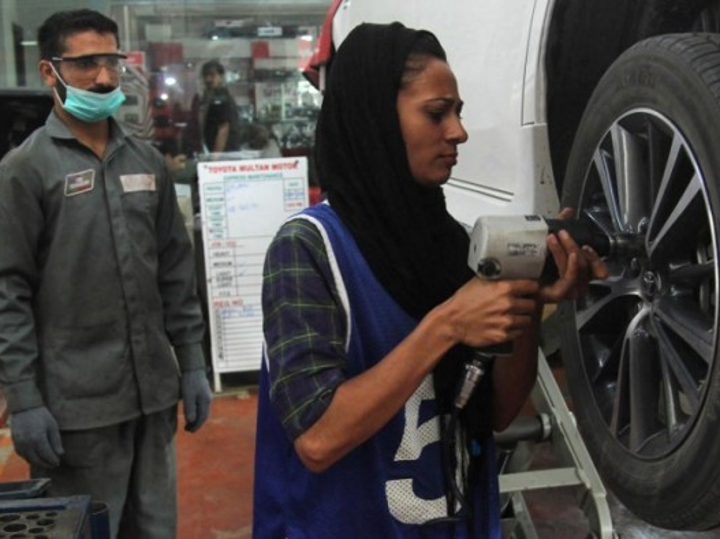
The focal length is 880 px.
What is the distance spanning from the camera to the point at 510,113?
205cm

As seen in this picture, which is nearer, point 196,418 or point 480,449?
point 480,449

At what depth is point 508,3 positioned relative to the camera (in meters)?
2.04

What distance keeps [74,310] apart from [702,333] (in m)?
1.65

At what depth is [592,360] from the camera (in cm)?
178

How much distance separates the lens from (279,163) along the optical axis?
5.14 meters

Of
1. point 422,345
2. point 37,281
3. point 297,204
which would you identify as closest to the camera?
point 422,345

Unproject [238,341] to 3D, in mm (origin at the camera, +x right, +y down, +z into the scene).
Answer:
(-705, 420, 5146)

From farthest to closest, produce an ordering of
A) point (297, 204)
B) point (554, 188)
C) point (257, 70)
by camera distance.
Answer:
point (257, 70) > point (297, 204) > point (554, 188)

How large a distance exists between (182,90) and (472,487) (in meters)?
5.52

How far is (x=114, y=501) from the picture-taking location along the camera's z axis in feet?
8.14

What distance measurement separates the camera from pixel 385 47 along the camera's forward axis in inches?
53.0

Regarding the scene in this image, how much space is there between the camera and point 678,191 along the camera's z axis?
143 centimetres

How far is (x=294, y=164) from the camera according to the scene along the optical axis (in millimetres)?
5144

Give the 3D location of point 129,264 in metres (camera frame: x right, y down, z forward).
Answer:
(-0.63, -0.01, 2.42)

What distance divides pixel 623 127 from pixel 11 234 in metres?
1.53

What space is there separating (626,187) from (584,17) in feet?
1.71

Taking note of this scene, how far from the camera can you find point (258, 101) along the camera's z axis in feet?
21.9

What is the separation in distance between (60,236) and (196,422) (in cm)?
72

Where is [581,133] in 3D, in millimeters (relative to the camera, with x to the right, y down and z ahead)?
(430, -265, 1700)

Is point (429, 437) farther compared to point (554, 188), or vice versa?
point (554, 188)

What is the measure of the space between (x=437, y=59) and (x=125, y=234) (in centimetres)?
131

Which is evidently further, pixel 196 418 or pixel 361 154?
pixel 196 418
